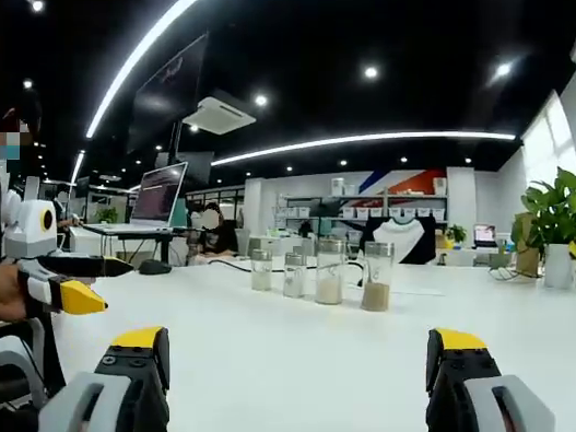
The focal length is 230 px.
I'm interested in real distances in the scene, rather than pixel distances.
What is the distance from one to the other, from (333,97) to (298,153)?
238.8 cm

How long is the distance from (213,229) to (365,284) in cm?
223.5

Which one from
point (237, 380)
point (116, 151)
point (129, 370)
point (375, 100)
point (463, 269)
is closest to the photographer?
point (129, 370)

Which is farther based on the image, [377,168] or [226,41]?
[377,168]

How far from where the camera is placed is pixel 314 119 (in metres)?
3.806

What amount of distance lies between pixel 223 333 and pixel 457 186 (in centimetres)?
541.0

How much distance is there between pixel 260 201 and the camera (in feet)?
20.251

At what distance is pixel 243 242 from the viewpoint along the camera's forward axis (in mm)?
2578

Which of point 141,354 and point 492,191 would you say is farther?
point 492,191

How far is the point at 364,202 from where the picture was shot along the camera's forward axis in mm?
5190

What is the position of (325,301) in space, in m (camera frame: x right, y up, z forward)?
(0.067, -0.156, 0.399)

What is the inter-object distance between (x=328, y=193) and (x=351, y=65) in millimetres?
3677

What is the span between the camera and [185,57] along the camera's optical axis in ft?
2.175

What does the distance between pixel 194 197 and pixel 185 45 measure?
4501 millimetres

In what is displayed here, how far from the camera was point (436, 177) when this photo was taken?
14.020 feet

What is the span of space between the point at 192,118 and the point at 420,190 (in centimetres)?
475.7

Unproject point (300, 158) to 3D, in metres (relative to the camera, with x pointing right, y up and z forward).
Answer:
(0.292, 1.452, 5.653)

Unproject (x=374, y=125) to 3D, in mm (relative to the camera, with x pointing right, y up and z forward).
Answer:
(1536, 1662, 3746)

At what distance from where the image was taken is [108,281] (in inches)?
15.60

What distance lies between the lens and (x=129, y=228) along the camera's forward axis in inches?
24.87

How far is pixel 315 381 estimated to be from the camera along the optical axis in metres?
0.167

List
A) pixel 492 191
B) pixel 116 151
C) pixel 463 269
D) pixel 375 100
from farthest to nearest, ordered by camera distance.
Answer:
pixel 116 151
pixel 492 191
pixel 375 100
pixel 463 269

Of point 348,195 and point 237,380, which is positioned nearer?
point 237,380
